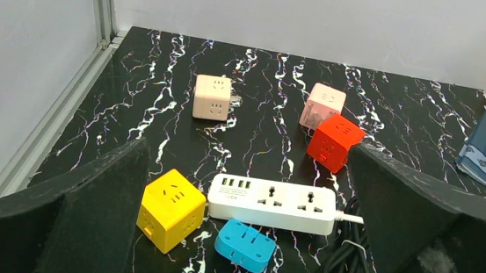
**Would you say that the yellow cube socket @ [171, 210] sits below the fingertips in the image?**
yes

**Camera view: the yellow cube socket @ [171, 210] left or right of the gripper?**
left

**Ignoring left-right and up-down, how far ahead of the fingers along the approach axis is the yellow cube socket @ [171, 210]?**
2.8 inches

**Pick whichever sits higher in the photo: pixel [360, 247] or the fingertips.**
the fingertips

